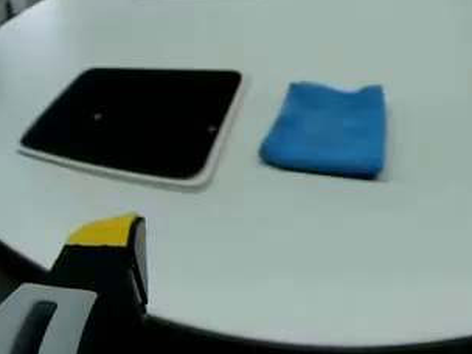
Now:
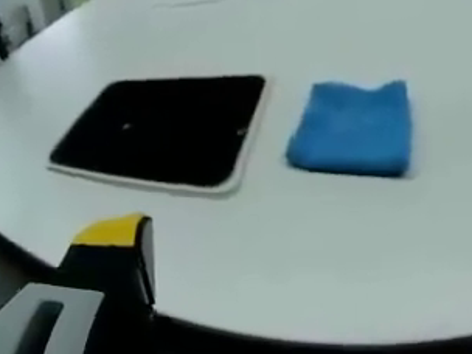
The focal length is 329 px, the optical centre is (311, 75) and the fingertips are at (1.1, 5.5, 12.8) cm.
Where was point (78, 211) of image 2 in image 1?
[50, 200]
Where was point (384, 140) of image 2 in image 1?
[359, 142]
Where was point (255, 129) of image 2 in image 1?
[229, 125]
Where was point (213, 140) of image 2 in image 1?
[186, 134]
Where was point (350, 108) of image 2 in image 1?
[326, 108]
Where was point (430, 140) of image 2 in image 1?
[406, 144]
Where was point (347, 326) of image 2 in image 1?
[326, 328]
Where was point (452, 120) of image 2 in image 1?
[428, 126]
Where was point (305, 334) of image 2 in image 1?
[286, 335]
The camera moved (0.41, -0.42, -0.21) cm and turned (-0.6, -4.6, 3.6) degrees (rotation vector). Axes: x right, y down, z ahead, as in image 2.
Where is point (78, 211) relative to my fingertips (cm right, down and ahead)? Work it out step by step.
In image 1: (50, 200)
Lens distortion: too large to triangulate
Depth ≈ 21.4 cm
Right of the camera ≈ -20.3 cm
Down from the camera ≈ 11.8 cm
Offset = (right, down, depth) - fingertips = (-20.3, 11.8, 21.4) - (1.1, 5.5, 12.8) = (-21.4, 6.3, 8.6) cm
Is that point where the fingertips would close? no
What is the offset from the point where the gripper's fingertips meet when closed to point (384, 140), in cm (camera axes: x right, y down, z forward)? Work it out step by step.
In image 1: (359, 142)
Lens distortion: small
Without the rotation = (359, 142) rotated by (0.6, 4.6, -3.6) degrees = (390, 135)
Parallax in x = 390 - 384 = 6 px, too small to triangulate
Depth ≈ 24.8 cm
Right of the camera = (x - centre x) · depth / focal length = (384 - 311) · 24.8 / 329 = 5.5 cm
Down from the camera = (y - centre y) · depth / focal length = (140 - 75) · 24.8 / 329 = 4.9 cm
Offset = (right, down, depth) - fingertips = (5.5, 4.9, 24.8) - (1.1, 5.5, 12.8) = (4.4, -0.6, 12.0) cm
Is that point where the fingertips would close? no
